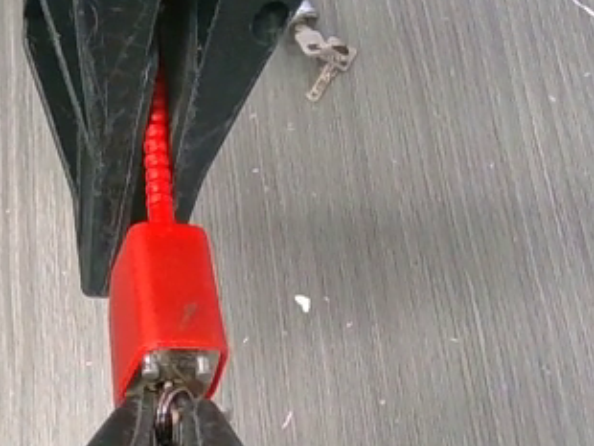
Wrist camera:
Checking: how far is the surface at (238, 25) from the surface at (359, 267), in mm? 277 mm
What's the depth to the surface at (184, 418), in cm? 12.9 cm
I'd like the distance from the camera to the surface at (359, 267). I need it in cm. 42.7 cm
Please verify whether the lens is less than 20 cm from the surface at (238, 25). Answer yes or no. yes
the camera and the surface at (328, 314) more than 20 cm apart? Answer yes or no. yes
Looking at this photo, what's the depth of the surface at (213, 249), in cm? 42.8 cm
